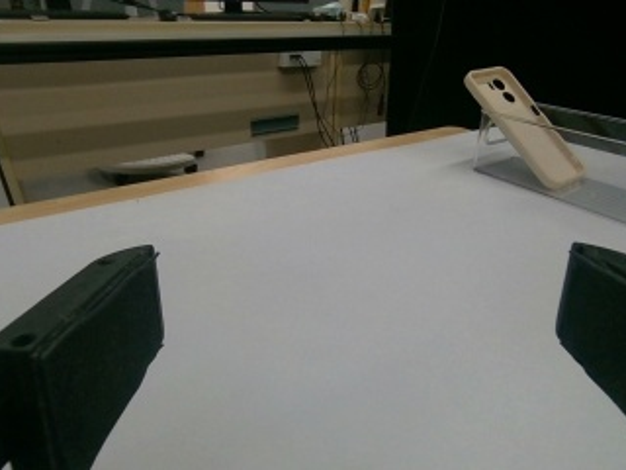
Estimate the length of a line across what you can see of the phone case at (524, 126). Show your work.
Physical size ~ 17.4 cm
Endpoints: (479, 69), (570, 184)
Size in the image = sqrt((570 - 479)**2 + (184 - 69)**2) = 147 px
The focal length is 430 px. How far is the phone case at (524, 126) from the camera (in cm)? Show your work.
Depth = focal length * physical size / size in the image = 430 * 17.4 / 147 = 50.9 cm
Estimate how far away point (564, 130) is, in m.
0.469
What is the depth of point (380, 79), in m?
1.822
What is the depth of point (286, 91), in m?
1.621
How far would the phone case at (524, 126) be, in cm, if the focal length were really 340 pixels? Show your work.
Depth = focal length * physical size / size in the image = 340 * 17.4 / 147 = 40.2 cm
